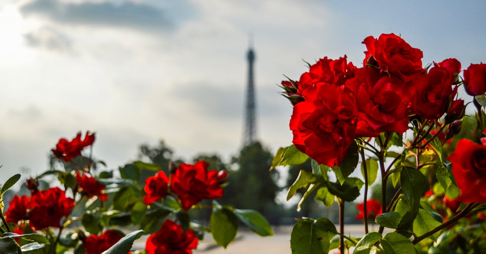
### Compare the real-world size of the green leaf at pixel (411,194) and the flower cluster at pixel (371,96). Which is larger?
The flower cluster, I'd say.

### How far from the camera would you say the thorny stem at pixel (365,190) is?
67.3 cm or so.

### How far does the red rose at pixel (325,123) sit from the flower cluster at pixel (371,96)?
It comes to 5.5 cm.

